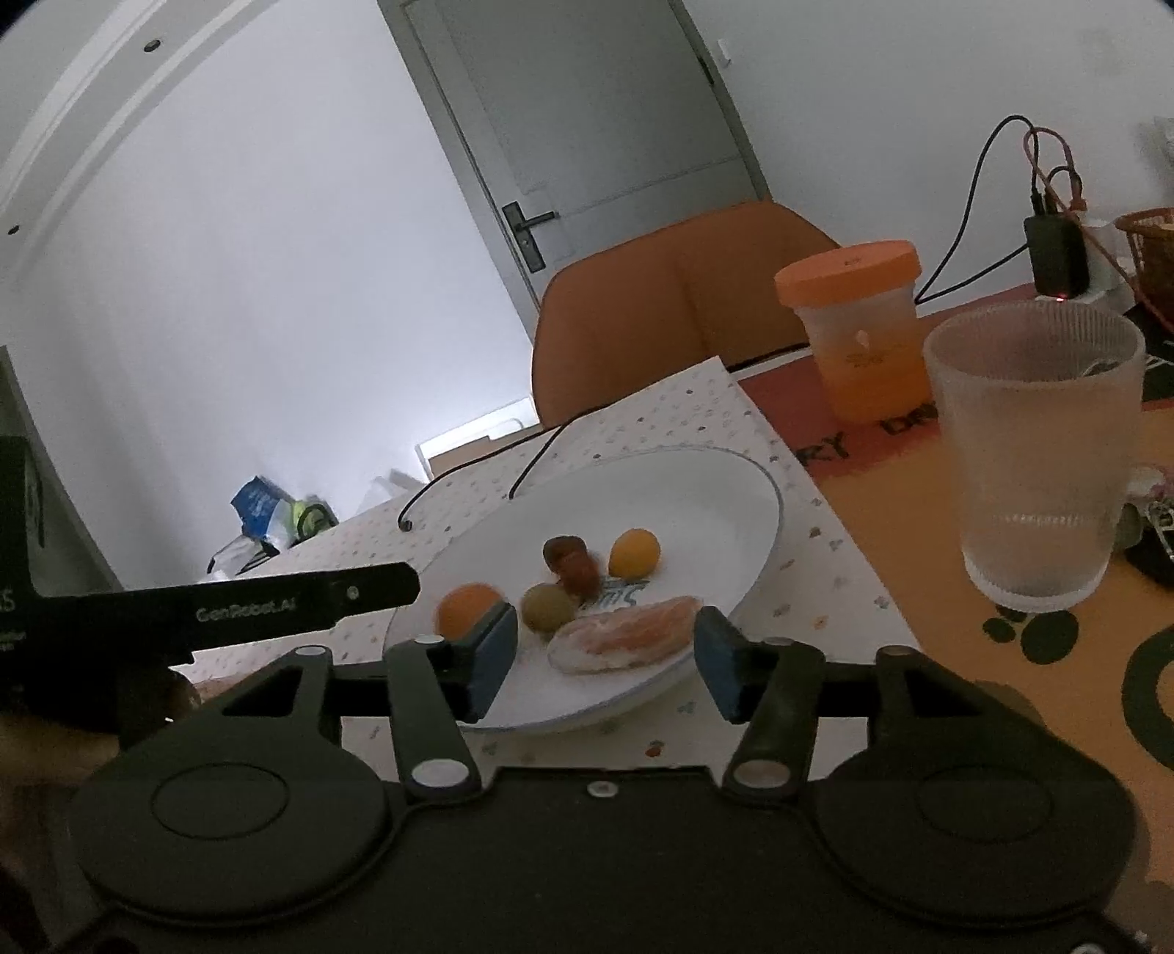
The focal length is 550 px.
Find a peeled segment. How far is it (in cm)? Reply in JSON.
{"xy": [629, 637], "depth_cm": 21.4}
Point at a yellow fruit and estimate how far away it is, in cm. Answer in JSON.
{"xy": [633, 558], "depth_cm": 27.1}
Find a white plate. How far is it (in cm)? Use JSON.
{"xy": [711, 508], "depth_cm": 27.9}
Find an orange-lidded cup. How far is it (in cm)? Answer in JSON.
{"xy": [850, 296], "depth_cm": 28.9}
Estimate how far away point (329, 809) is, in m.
0.05
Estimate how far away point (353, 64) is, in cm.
128.0
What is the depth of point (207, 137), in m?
1.32
